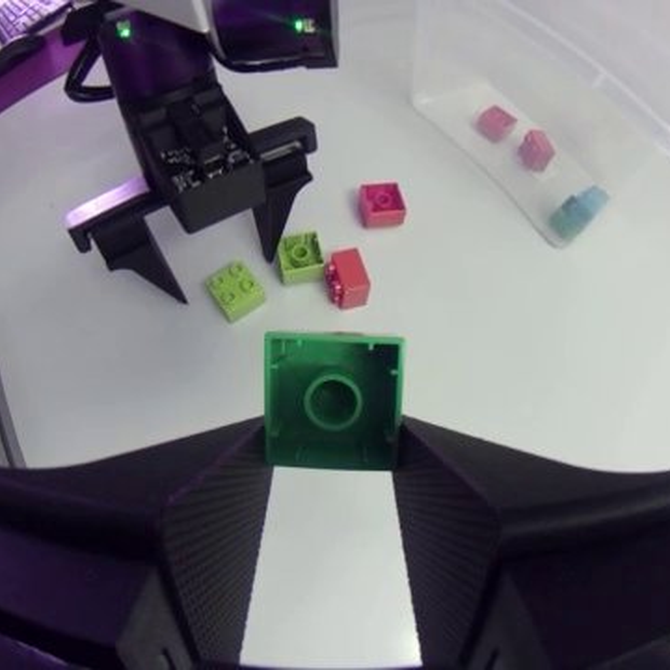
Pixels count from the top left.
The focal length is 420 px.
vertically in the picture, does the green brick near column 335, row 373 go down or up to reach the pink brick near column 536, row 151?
up

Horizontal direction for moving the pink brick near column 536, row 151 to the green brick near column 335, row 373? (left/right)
left

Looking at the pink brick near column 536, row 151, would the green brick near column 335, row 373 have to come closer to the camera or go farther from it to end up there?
farther

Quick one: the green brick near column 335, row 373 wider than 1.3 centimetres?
Yes.

